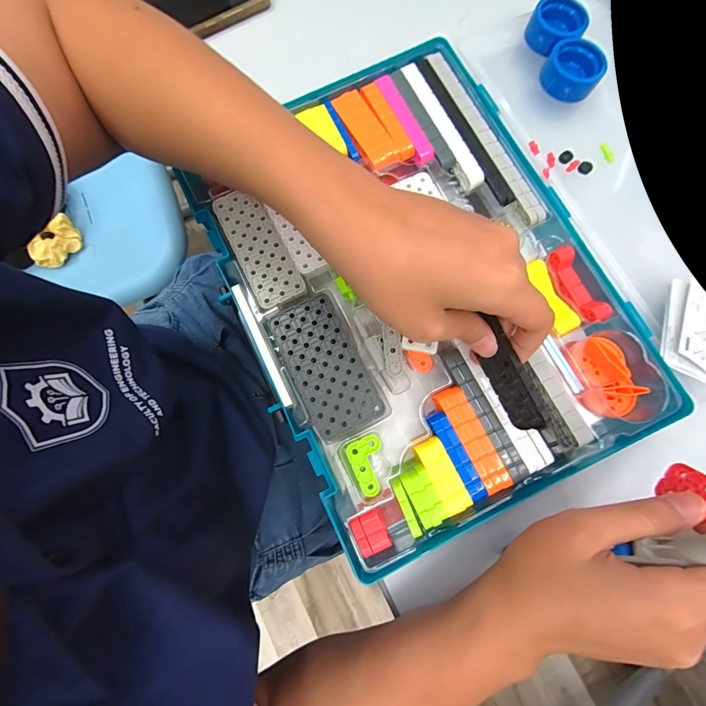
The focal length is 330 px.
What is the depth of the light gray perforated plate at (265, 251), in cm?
25.9
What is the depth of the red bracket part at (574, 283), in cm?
25.4
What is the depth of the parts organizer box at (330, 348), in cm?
26.5
